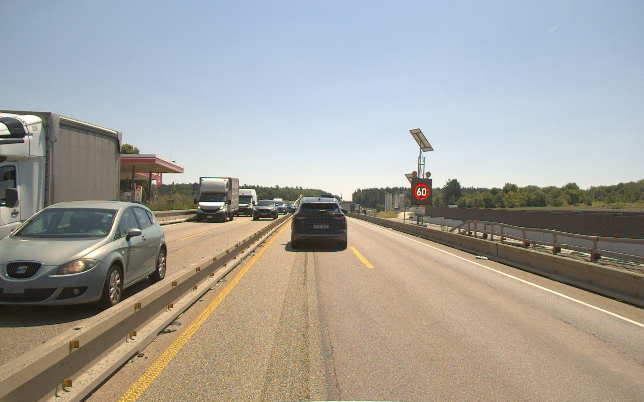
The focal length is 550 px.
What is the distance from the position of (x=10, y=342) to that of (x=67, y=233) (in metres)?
2.66

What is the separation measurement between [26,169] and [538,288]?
10210 millimetres

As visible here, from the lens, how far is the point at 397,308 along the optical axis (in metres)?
7.90

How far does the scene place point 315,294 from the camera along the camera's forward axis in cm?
893

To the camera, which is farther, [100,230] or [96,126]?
[96,126]

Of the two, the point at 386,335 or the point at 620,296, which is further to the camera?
the point at 620,296

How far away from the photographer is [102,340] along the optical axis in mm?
4675

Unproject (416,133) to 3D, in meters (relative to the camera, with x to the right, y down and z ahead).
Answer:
(6.21, -4.27, 36.25)

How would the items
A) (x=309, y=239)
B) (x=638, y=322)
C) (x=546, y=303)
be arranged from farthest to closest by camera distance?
1. (x=309, y=239)
2. (x=546, y=303)
3. (x=638, y=322)

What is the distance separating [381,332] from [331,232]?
33.7 feet

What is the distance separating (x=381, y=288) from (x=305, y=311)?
240 cm

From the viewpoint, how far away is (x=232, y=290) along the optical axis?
9.28m

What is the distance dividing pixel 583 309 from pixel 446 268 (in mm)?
4538

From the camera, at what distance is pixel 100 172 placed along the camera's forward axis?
14122 millimetres

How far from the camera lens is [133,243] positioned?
28.1ft

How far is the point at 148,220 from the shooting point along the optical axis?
9.72 metres

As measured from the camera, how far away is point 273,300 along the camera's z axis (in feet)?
27.6

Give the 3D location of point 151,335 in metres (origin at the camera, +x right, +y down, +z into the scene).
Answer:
(-1.80, 1.35, 5.84)

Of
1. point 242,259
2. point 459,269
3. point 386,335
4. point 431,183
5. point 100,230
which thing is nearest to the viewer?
point 386,335

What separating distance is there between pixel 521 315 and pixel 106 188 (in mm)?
11163

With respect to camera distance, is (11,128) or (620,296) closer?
(620,296)

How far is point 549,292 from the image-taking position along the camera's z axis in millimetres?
9739

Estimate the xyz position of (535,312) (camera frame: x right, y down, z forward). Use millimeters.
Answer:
(3022, 1506, 7795)
